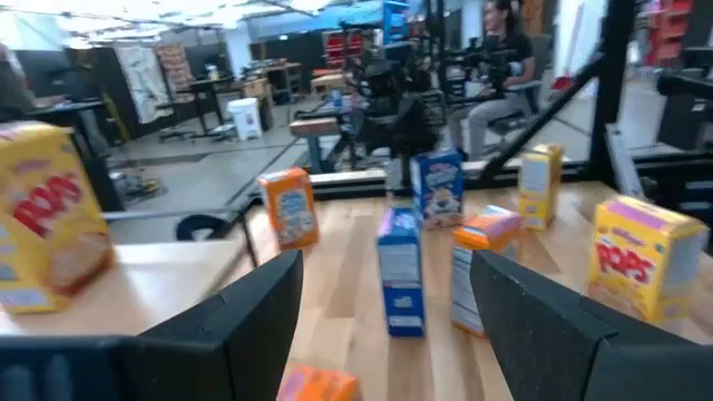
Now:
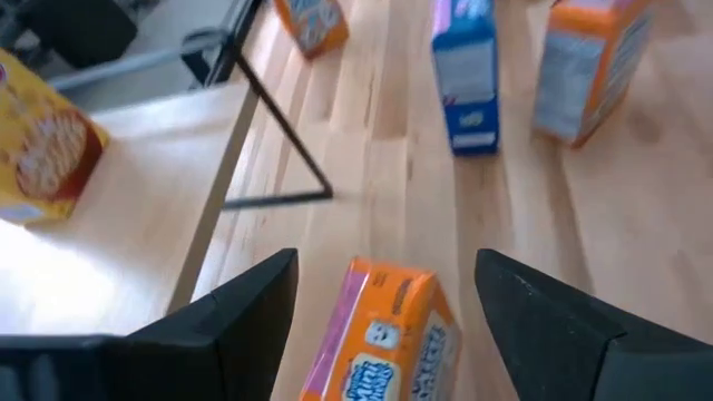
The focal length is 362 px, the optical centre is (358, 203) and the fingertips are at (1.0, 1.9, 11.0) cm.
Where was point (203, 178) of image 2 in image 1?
[188, 296]
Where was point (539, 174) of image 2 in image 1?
[455, 357]
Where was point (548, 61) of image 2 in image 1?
[455, 267]
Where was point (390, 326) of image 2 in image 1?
out of view
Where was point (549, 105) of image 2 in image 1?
[460, 300]
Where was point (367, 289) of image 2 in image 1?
[306, 383]
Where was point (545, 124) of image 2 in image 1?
[459, 317]
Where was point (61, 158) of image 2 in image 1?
[81, 264]
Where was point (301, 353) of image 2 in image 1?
out of view
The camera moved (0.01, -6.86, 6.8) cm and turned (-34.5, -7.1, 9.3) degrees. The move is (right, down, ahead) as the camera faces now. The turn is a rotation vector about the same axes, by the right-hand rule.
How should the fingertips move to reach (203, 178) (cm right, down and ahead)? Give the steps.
In image 1: (188, 296)
Lens distortion: small
Corrected for the turn = (188, 296) rotated by (34.5, 7.1, -9.3) degrees = (238, 95)
Parallax in y = 95 - 178 = -83 px
Pixels from centre = 95 - 203 = -108 px
Depth = (focal length × move down - pixels from centre × move ahead) / parallax = (362 × (-6.86) - (-108) × 6.8) / (-83) = (-2483.32 - (-734.4)) / (-83) = -1748.92 / (-83) = 21.1 cm
Right of the camera = (x - centre x) × depth / focal length = (203 - 358) × 21.1 / 362 = -9.0 cm
Down from the camera = (y - centre y) × depth / focal length = (178 - 203) × 21.1 / 362 = -1.5 cm
Offset = (right, down, depth) - fingertips = (-9.0, -1.5, 21.1) - (1.0, 1.9, 11.0) = (-10.0, -3.4, 10.1) cm
Is that point where the fingertips would close? no
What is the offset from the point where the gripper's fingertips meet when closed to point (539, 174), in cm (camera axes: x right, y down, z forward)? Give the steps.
In image 1: (455, 357)
Lens distortion: small
Corrected for the turn = (455, 357) rotated by (34.5, 7.1, -9.3) degrees = (505, 111)
Parallax in y = 111 - 174 = -63 px
Pixels from centre = 111 - 203 = -92 px
Depth = (focal length × move down - pixels from centre × move ahead) / parallax = (362 × (-6.86) - (-92) × 6.8) / (-63) = (-2483.32 - (-625.6)) / (-63) = -1857.72 / (-63) = 29.5 cm
Right of the camera = (x - centre x) × depth / focal length = (539 - 358) × 29.5 / 362 = 14.8 cm
Down from the camera = (y - centre y) × depth / focal length = (174 - 203) × 29.5 / 362 = -2.4 cm
Offset = (right, down, depth) - fingertips = (14.8, -2.4, 29.5) - (1.0, 1.9, 11.0) = (13.8, -4.3, 18.5) cm
Is that point where the fingertips would close? no
